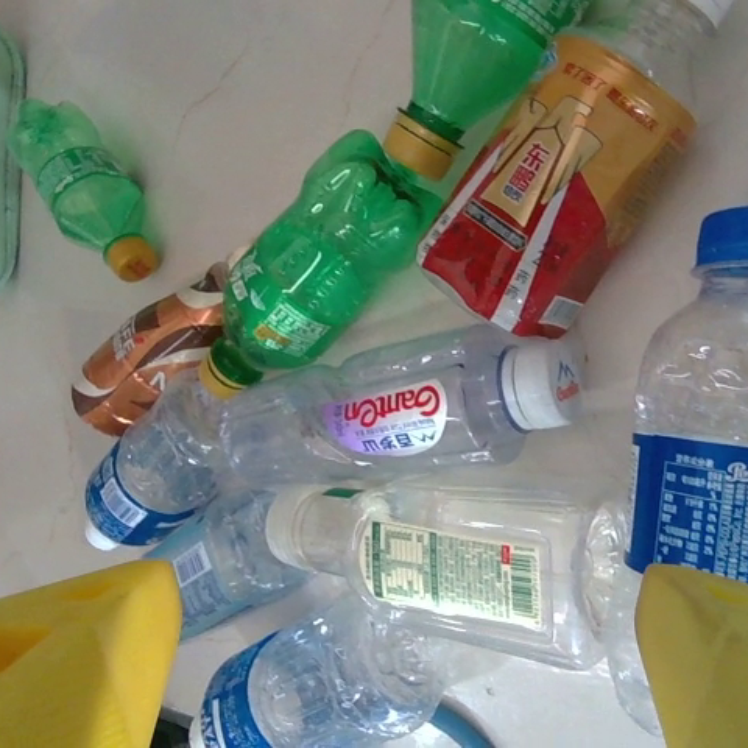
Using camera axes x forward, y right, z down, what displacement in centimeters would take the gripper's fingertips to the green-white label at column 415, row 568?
[12.9, 0.4, 3.7]
